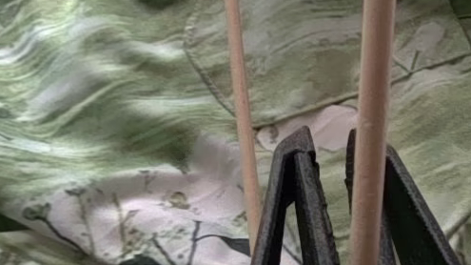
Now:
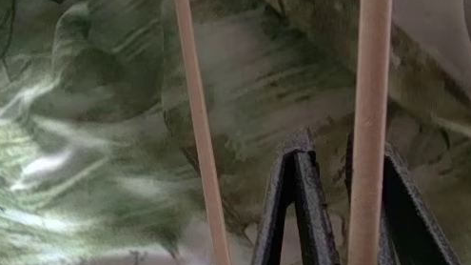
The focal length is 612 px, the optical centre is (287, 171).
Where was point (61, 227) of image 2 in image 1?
[69, 153]
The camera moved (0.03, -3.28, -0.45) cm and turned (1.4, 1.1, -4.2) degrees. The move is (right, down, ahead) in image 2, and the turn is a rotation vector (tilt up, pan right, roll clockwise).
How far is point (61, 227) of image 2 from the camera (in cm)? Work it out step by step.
Same point in image 1: (69, 153)
Lens distortion: small
Without the rotation = (69, 153) rotated by (-1.4, -1.1, 4.2) degrees = (57, 151)
Shift in y = 151 − 227 = -76 px
Pixels from centre = 151 − 171 = -20 px
Depth = (focal length × move down − pixels from centre × move ahead) ÷ shift = (612 × (-3.28) − (-20) × (-0.45)) ÷ (-76) = (-2007.36 − 9) ÷ (-76) = -2016.36 ÷ (-76) = 26.5 cm
